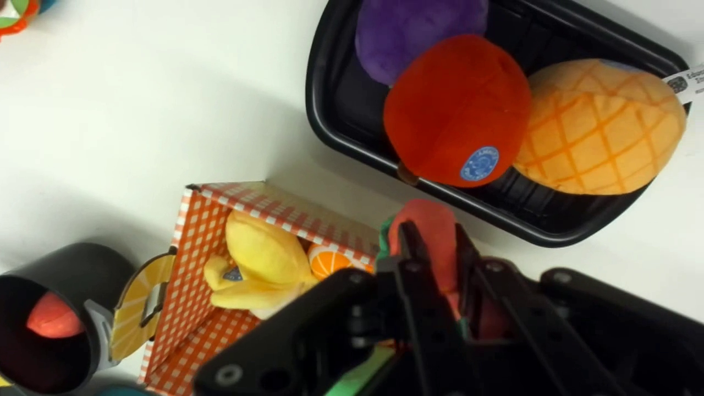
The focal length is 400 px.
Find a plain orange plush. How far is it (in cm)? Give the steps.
Pixel: (458, 100)
Edges: (420, 176), (501, 48)
Span in pixels = sqrt((501 - 420)**2 + (176 - 48)**2) = 151 px
Real span ~ 7.6 cm
Depth = focal length * real span / span in pixels = 400 * 7.6 / 151 = 20.1 cm
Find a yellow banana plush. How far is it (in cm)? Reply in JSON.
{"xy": [265, 249], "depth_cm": 28.5}
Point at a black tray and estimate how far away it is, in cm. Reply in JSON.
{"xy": [551, 32], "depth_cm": 27.5}
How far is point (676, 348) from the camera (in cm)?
9.3
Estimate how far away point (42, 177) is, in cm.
37.2
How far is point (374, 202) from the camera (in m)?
0.343
